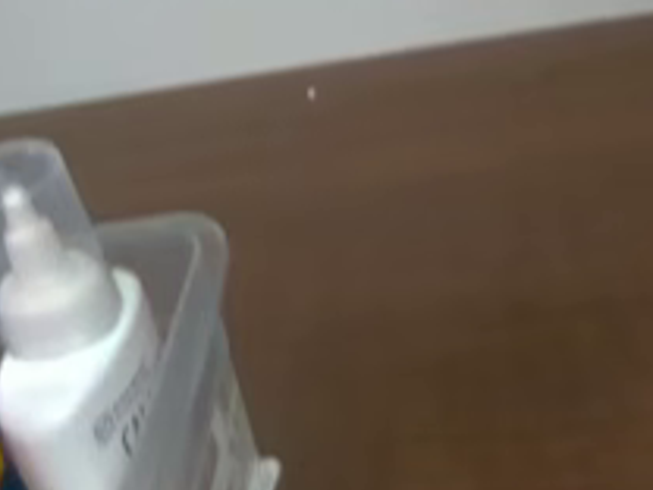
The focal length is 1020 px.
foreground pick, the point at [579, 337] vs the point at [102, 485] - the point at [102, 485]
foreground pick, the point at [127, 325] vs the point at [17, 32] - the point at [127, 325]
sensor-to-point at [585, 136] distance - 48.8cm
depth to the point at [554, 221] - 43.5cm
